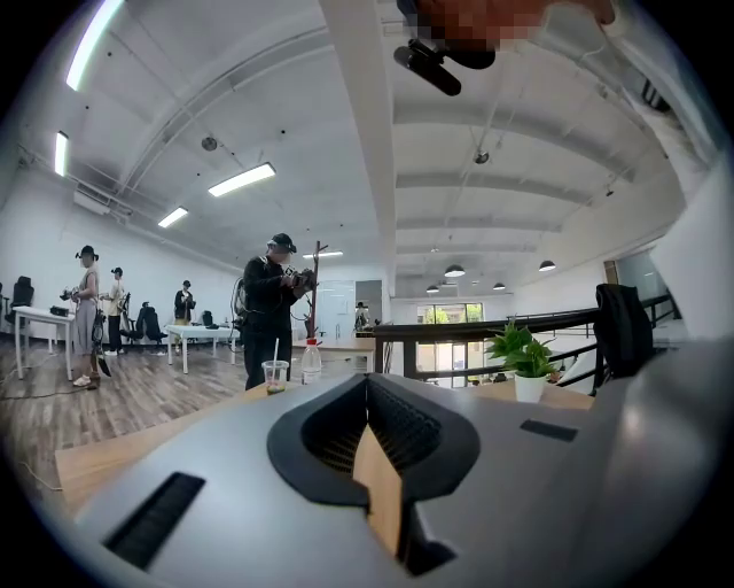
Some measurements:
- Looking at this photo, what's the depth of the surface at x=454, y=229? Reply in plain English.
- The depth is 4.59 m.
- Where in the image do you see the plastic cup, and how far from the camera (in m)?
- x=274, y=374, 0.56 m
